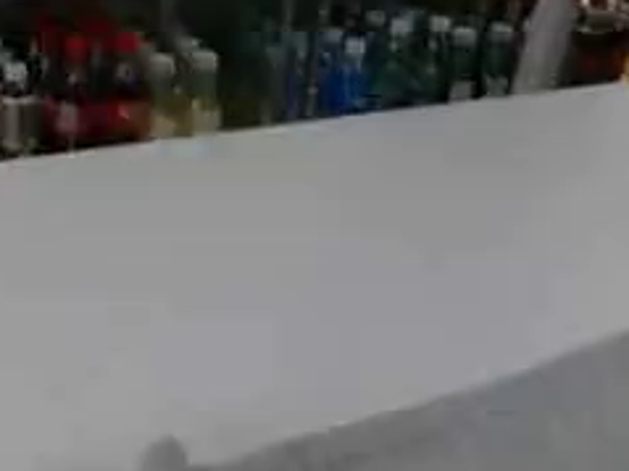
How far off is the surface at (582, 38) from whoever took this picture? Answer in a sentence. Relative to the camera, the surface at (582, 38) sits at a depth of 1.73 meters.
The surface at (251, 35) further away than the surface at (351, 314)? Yes.
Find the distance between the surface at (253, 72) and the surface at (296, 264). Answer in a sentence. From the surface at (253, 72) to the surface at (296, 264) it is 0.98 meters.
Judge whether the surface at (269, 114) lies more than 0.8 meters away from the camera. Yes.
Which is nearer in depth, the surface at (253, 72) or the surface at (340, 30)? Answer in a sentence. In the comparison between the surface at (253, 72) and the surface at (340, 30), the closer to the camera is the surface at (253, 72).
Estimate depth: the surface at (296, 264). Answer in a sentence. From the lens, the surface at (296, 264) is about 0.36 meters away.
